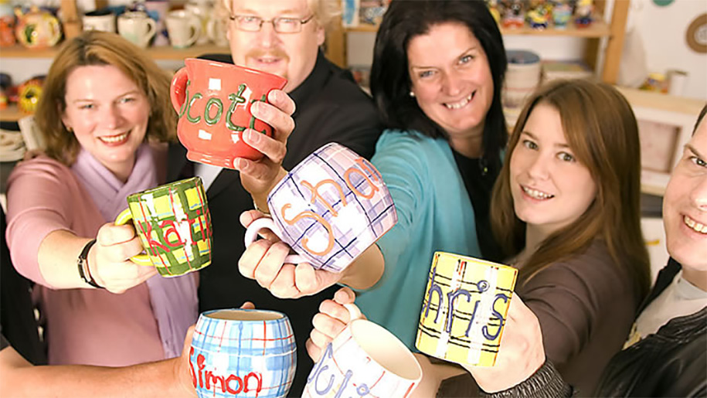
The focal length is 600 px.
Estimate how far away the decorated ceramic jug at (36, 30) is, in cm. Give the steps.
Opposite edges: (15, 28), (62, 28)
Actual size ≈ 18.4 cm
Apparent size = 62 − 15 = 47 px
Distance from the camera = focal length × actual size / apparent size = 600 × 18.4 / 47 = 234.9 cm
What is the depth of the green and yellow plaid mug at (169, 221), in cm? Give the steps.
Opposite edges: (167, 183), (167, 277)
Actual size ≈ 12.1 cm
Apparent size = 277 − 183 = 94 px
Distance from the camera = focal length × actual size / apparent size = 600 × 12.1 / 94 = 77.2 cm
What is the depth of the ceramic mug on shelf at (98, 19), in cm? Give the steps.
Opposite edges: (81, 20), (115, 20)
Actual size ≈ 12.8 cm
Apparent size = 115 − 81 = 34 px
Distance from the camera = focal length × actual size / apparent size = 600 × 12.8 / 34 = 225.9 cm
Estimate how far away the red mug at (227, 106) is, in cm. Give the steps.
Opposite edges: (170, 84), (285, 84)
Actual size ≈ 14.4 cm
Apparent size = 285 − 170 = 115 px
Distance from the camera = focal length × actual size / apparent size = 600 × 14.4 / 115 = 75.1 cm
